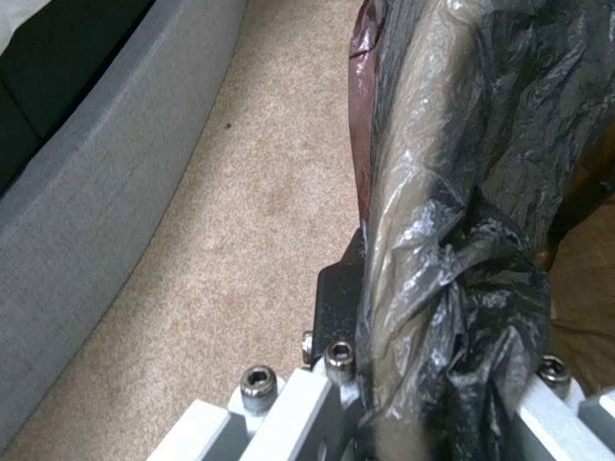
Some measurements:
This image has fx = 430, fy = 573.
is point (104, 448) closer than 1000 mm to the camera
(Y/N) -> Y
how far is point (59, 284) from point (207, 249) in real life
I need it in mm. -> Somewhere around 202 mm.
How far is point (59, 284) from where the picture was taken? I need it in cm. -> Somewhere near 58.5 cm.
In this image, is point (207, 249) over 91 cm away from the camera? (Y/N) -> N
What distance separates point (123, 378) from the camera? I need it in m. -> Depth: 0.610 m.
